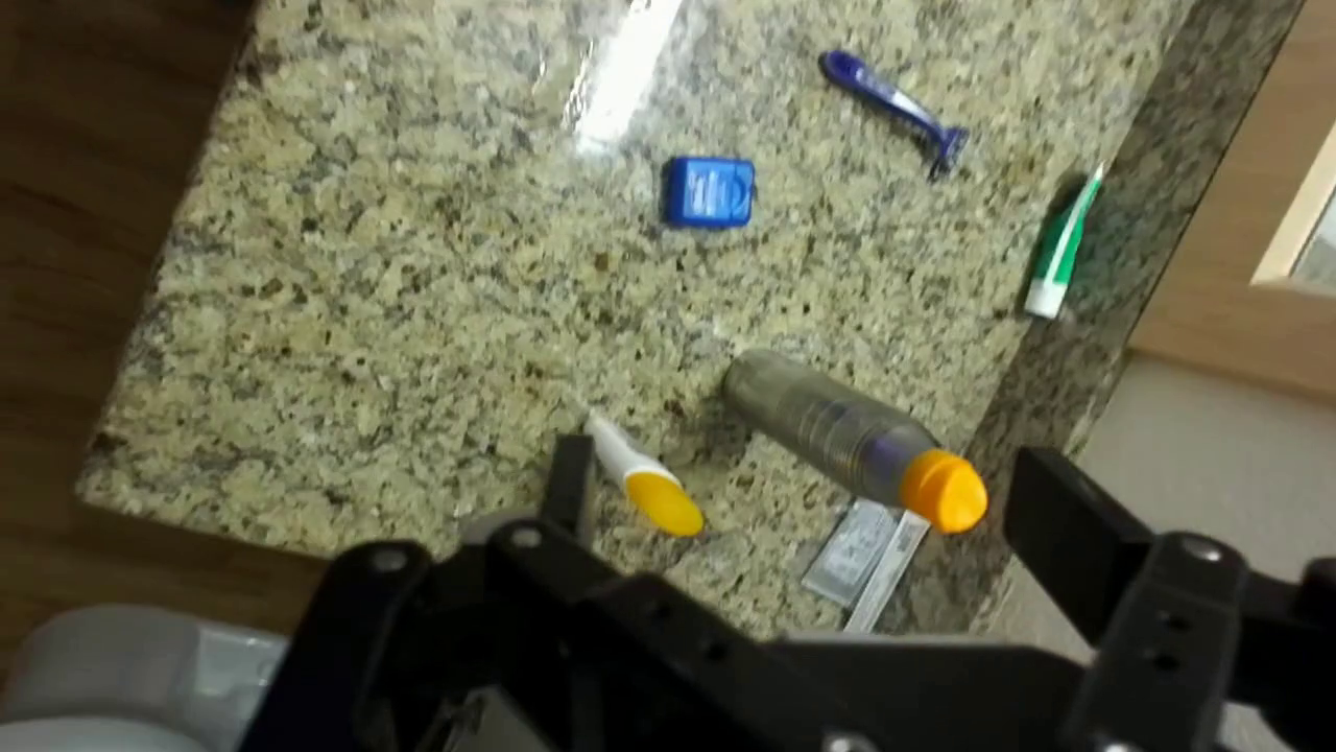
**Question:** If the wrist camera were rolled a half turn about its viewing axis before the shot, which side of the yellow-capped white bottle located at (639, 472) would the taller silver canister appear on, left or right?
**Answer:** Left

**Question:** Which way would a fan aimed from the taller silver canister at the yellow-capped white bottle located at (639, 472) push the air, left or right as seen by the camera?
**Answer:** Left

